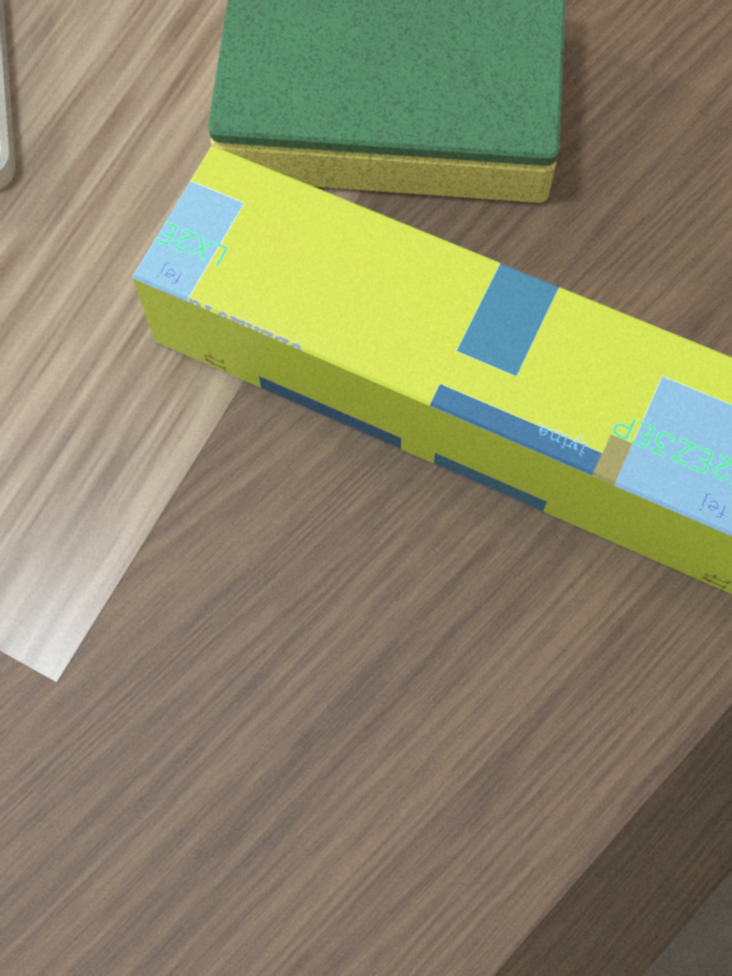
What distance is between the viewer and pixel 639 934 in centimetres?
101.5

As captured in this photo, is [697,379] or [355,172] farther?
[355,172]

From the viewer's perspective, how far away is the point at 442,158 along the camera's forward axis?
39.2 centimetres

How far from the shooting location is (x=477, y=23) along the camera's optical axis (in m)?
0.403

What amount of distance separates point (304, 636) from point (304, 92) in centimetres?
16.8

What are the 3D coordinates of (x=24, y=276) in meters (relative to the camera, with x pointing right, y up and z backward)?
(-0.109, 0.067, -0.404)

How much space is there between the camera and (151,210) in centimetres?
41.2

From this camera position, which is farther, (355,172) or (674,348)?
(355,172)

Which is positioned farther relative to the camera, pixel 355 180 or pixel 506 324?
pixel 355 180

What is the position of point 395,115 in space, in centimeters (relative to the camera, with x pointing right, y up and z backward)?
(0.9, 11.5, -39.1)

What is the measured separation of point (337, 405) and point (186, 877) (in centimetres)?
13.9

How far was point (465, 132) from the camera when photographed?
1.277 feet

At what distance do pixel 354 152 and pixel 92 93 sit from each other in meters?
0.099

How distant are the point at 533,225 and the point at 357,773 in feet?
0.598

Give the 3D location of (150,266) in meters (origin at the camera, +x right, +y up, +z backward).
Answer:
(-0.061, 0.062, -0.358)

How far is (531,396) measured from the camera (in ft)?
1.126

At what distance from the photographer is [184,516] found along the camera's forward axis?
377 mm

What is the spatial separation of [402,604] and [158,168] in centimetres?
16.7

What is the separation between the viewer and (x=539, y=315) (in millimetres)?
352

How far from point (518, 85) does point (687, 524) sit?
152 mm

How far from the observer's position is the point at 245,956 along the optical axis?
1.098 ft
